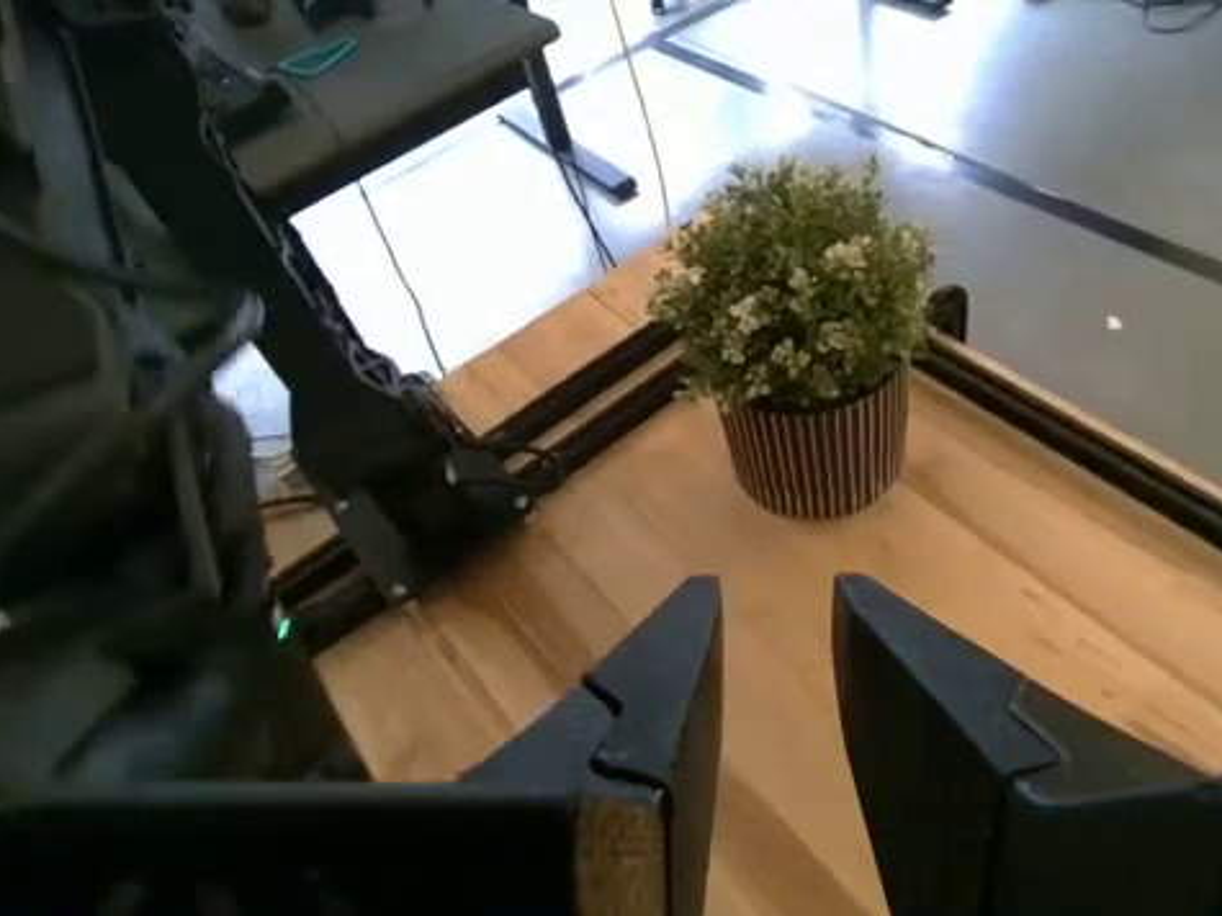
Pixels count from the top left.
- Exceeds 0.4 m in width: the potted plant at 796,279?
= No
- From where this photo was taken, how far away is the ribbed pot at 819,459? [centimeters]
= 54.3
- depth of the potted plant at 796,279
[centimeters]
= 45.0
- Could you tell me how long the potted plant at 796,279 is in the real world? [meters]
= 0.233
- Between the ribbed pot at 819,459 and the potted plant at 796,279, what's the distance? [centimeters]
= 13.7
